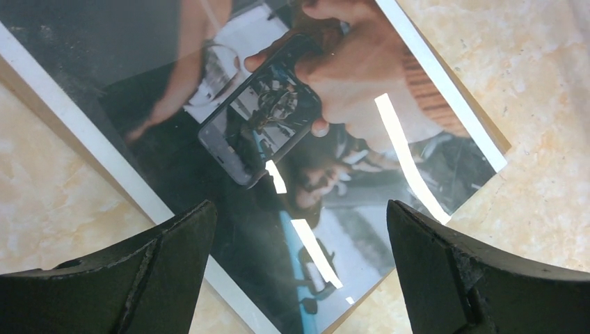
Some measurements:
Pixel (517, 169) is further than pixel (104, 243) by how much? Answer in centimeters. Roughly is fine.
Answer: About 6 centimetres
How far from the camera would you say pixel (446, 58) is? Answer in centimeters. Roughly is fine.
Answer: About 30 centimetres
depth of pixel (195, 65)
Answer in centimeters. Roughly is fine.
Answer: About 26 centimetres
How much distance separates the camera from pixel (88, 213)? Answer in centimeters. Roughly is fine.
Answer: About 25 centimetres
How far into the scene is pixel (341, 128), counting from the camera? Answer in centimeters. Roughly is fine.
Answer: About 28 centimetres
